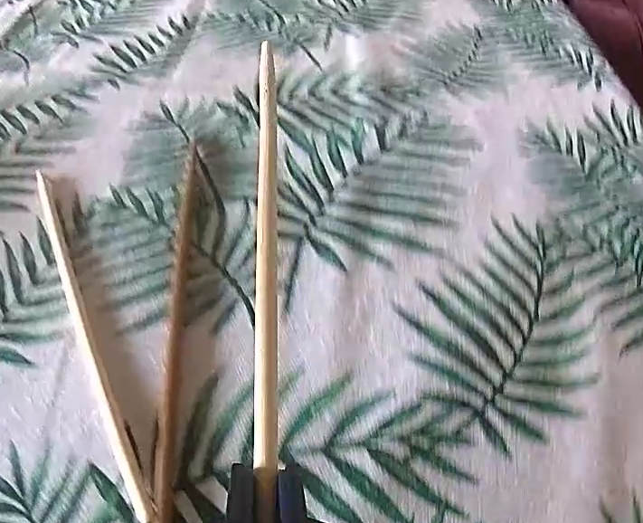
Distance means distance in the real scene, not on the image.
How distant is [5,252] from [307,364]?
15.4 cm

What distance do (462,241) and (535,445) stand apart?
0.093 metres

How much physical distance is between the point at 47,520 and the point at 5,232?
15.1cm

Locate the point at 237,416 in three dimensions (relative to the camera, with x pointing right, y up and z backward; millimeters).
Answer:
(-28, -52, -179)

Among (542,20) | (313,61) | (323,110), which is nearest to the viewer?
(323,110)

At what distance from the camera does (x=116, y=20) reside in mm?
404

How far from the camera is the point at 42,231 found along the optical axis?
0.241m

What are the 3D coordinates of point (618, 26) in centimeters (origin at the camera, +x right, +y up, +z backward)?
(39.4, 32.2, -61.7)

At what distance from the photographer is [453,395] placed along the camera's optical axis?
185mm

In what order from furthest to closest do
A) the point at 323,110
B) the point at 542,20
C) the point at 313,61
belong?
the point at 542,20
the point at 313,61
the point at 323,110

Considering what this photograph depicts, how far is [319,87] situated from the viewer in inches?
12.36

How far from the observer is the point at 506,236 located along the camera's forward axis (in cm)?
23.5

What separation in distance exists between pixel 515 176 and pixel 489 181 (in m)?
0.015

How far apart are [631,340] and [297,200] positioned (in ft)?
0.511

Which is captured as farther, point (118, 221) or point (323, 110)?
point (323, 110)

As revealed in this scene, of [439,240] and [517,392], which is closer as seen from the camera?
[517,392]

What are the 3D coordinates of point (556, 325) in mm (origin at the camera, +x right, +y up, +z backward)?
(93, -22, -205)

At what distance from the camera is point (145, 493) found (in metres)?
0.159

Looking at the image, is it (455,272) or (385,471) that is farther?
(455,272)

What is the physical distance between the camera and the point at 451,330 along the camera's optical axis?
0.203 m

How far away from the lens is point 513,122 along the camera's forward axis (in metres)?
0.295

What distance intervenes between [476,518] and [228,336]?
4.25 inches

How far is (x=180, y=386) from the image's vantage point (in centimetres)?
18.7
